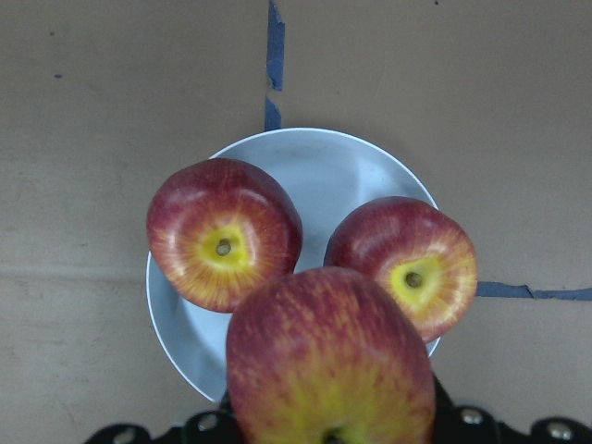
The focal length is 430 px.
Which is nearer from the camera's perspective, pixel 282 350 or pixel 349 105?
pixel 282 350

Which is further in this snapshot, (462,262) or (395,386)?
(462,262)

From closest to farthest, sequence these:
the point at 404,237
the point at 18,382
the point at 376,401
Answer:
the point at 376,401 → the point at 404,237 → the point at 18,382

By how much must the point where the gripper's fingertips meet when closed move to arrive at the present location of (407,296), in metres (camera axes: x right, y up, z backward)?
(0.041, 0.023, -0.046)

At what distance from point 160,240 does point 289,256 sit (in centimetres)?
6.1

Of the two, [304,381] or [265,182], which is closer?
[304,381]

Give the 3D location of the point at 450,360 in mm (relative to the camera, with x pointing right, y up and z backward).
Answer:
(103, -92, -289)

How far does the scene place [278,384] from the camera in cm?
11.0

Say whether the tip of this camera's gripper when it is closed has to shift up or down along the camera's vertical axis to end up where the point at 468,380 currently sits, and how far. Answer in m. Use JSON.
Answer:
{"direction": "down", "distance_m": 0.049}

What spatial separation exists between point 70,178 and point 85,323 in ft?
0.304

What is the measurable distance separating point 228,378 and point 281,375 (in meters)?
0.021

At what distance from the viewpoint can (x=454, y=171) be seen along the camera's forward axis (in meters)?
0.270

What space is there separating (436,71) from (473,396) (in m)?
0.216

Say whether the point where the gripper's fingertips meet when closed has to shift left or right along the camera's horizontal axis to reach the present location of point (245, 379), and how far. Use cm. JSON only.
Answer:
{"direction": "left", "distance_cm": 2.6}

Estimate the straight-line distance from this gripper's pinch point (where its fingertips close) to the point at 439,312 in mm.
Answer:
74

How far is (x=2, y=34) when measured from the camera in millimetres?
248

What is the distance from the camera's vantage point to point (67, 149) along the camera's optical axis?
0.851ft

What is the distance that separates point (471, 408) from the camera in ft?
0.375

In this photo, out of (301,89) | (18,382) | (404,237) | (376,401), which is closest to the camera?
(376,401)

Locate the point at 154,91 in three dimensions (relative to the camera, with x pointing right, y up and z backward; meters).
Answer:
(-0.085, 0.079, -0.256)

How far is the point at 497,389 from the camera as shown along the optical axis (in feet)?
0.962

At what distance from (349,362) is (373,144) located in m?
0.161

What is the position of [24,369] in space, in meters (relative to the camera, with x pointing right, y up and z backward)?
(-0.178, -0.096, -0.279)

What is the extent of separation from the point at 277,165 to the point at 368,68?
8.0 cm

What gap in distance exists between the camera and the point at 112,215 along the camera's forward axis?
0.266 m

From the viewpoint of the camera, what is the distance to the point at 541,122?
0.876 ft

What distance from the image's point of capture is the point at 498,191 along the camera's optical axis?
0.894 ft
